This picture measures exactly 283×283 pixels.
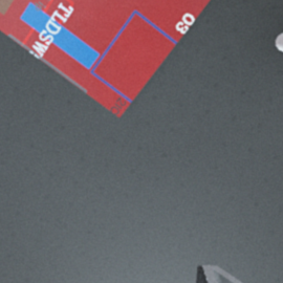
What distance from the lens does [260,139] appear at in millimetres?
348

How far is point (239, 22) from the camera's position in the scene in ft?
1.067

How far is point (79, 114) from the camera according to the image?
341 millimetres

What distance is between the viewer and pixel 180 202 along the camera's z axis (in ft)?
1.187
